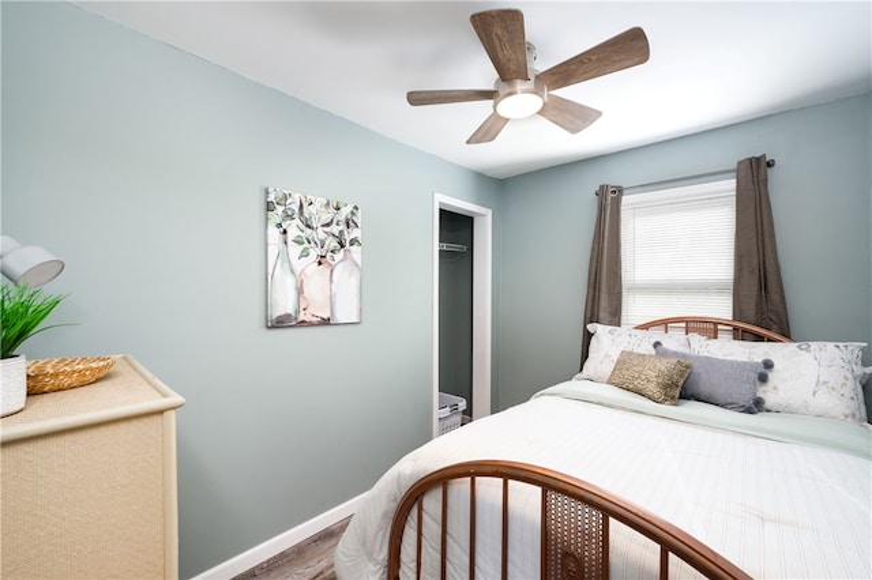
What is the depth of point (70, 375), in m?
0.91
